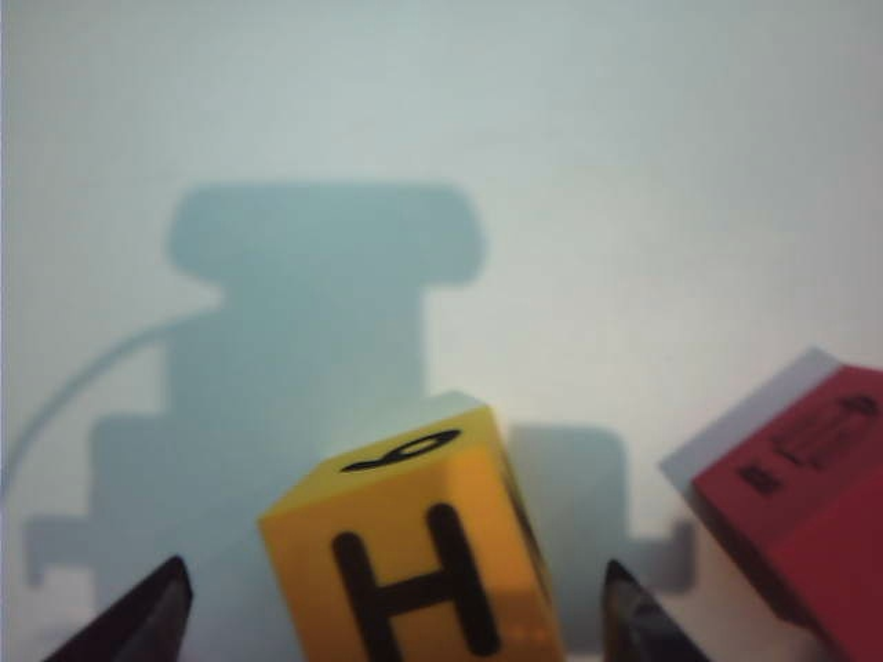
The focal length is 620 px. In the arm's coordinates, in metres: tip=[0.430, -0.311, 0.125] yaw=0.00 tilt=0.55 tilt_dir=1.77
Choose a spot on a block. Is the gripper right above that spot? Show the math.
Block: at (403, 550)
Where the gripper would land: (416, 541)
Gap right in the picture ≈ -0.002 m
Gap up in the picture ≈ -0.002 m
Picture right, in the arm's axes = (cos(yaw), sin(yaw)) = (cos(0.00), sin(0.00)) = (1.000, 0.000)
Picture up, in the arm's axes = (-sin(yaw), cos(yaw)) = (0.000, 1.000)
Move = gap right × picture right + gap up × picture up = -0.002 × (1.000, 0.000) + (-0.002) × (0.000, 1.000) = (-0.002, -0.002) m
Goal = tip + move = (0.430, -0.311) + (-0.002, -0.002) = (0.428, -0.313) m
Length of the move = √((-0.002)² + (-0.002)²) = 0.003 m
Lined up (within 0.02 m)? 0.003 < 0.02, so yes
